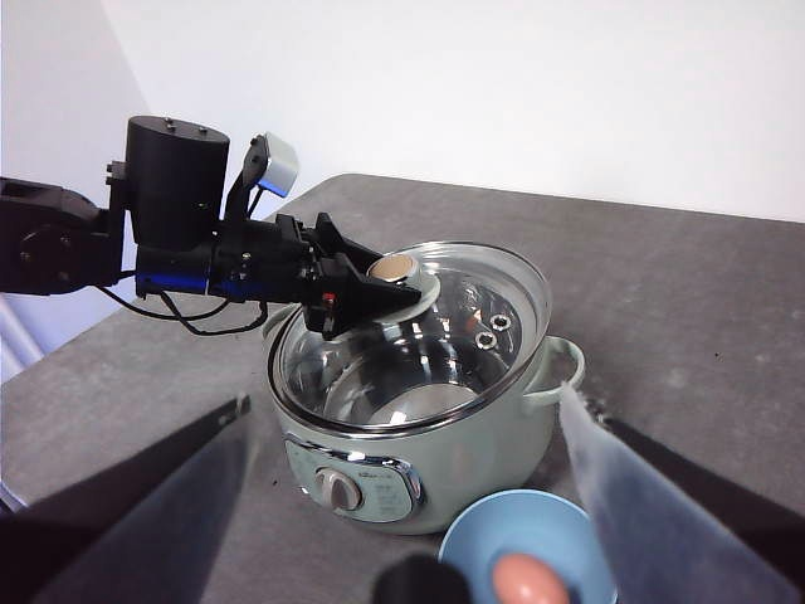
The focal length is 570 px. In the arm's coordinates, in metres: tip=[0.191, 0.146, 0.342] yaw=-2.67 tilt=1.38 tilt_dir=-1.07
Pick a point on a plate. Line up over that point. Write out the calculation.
Plate: pixel (471, 541)
Where the gripper would land: below the picture
Offset right in the picture ≈ 0.004 m
Offset up in the picture ≈ 0.160 m
Picture right, in the arm's axes = (cos(yaw), sin(yaw)) = (cos(-2.67), sin(-2.67)) = (-0.891, -0.454)
Picture up, in the arm's axes = (-sin(yaw), cos(yaw)) = (0.454, -0.891)
Move = offset right · picture right + offset up · picture up = 0.004 · (-0.891, -0.454) + 0.160 · (0.454, -0.891) = (0.069, -0.144) m
Target = tip + move = (0.191, 0.146) + (0.069, -0.144) = (0.260, 0.002) m
Distance to move = √(0.069² + (-0.144)²) = 0.160 m
Already lined up (within 0.02 m)? 0.160 ≥ 0.02, so no
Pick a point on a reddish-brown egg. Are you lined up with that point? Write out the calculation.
Reddish-brown egg: pixel (525, 581)
Where the gripper would land: below the picture
Offset right in the picture ≈ 0.038 m
Offset up in the picture ≈ 0.128 m
Picture right, in the arm's axes = (cos(yaw), sin(yaw)) = (cos(-2.67), sin(-2.67)) = (-0.891, -0.454)
Picture up, in the arm's axes = (-sin(yaw), cos(yaw)) = (0.454, -0.891)
Move = offset right · picture right + offset up · picture up = 0.038 · (-0.891, -0.454) + 0.128 · (0.454, -0.891) = (0.024, -0.131) m
Target = tip + move = (0.191, 0.146) + (0.024, -0.131) = (0.215, 0.015) m
Distance to move = √(0.024² + (-0.131)²) = 0.133 m
Lined up (within 0.02 m)? 0.133 ≥ 0.02, so no
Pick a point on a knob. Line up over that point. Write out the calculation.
Knob: pixel (394, 267)
Where the gripper would land: below the picture
Offset right in the picture ≈ -0.032 m
Offset up in the picture ≈ 0.296 m
Picture right, in the arm's axes = (cos(yaw), sin(yaw)) = (cos(-2.67), sin(-2.67)) = (-0.891, -0.454)
Picture up, in the arm's axes = (-sin(yaw), cos(yaw)) = (0.454, -0.891)
Move = offset right · picture right + offset up · picture up = -0.032 · (-0.891, -0.454) + 0.296 · (0.454, -0.891) = (0.163, -0.249) m
Target = tip + move = (0.191, 0.146) + (0.163, -0.249) = (0.354, -0.103) m
Distance to move = √(0.163² + (-0.249)²) = 0.298 m
Already lined up (within 0.02 m)? 0.298 ≥ 0.02, so no
